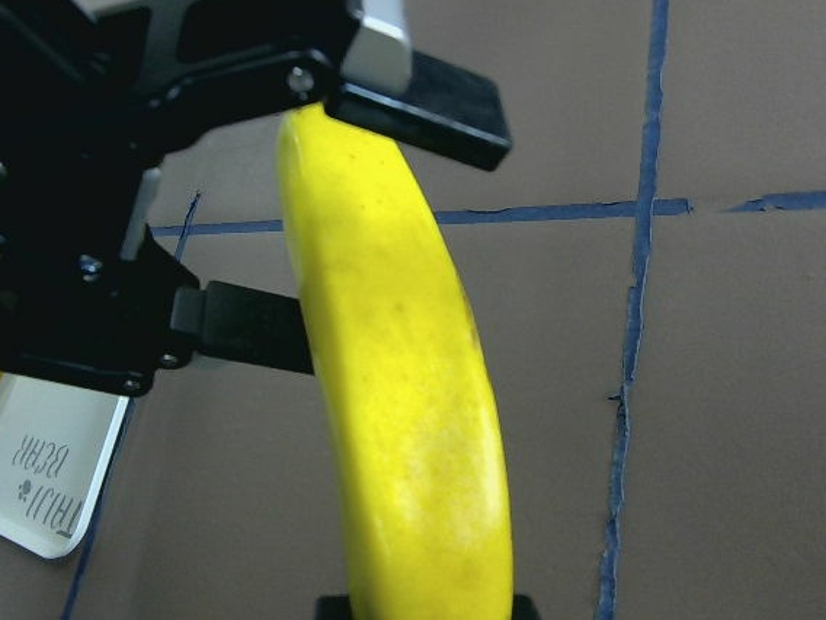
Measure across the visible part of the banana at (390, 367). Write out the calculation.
True size ≈ 3.3 cm
Edges: (318, 380), (480, 352)
Size in pixels = √((480 − 318)² + (380 − 352)²) = 164 px
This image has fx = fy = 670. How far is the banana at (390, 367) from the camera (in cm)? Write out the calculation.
Distance from the camera = focal length × true size ÷ size in pixels = 670 × 3.3 ÷ 164 = 13.5 cm
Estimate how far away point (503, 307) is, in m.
0.415
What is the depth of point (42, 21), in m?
0.114
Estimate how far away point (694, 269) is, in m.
0.361
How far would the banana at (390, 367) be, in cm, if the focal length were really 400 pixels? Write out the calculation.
Distance from the camera = focal length × true size ÷ size in pixels = 400 × 3.3 ÷ 164 = 8.0 cm
